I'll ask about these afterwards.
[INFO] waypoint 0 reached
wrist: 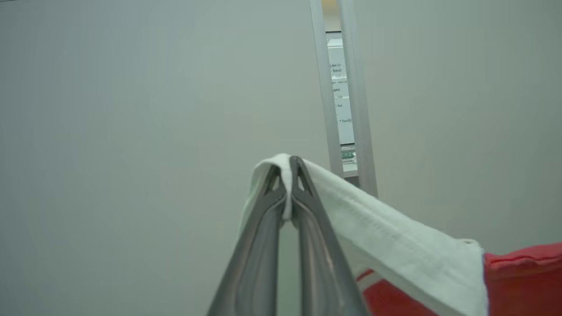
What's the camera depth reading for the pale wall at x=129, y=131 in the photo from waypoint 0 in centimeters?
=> 45.7 centimetres.
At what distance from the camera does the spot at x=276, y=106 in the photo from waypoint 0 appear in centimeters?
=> 48.7 centimetres.
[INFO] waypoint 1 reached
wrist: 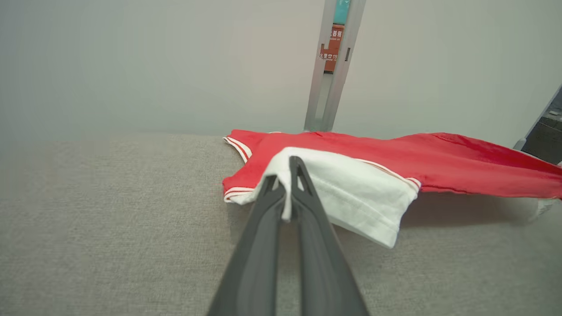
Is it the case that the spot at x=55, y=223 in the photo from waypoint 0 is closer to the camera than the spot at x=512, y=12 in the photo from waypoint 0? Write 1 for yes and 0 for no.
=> 1
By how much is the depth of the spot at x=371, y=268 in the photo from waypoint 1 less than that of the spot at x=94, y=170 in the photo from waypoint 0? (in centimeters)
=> 25.8 centimetres.
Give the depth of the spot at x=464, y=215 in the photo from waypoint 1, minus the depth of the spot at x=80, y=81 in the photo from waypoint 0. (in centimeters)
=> -19.1 centimetres.
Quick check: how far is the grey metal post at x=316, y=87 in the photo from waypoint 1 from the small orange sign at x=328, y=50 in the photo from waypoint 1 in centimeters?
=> 10.4 centimetres.
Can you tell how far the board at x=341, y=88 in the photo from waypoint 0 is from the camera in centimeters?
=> 50.9 centimetres.
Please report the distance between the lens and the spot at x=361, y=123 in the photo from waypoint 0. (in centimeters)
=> 51.2 centimetres.
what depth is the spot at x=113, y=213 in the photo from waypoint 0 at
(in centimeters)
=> 45.4 centimetres.
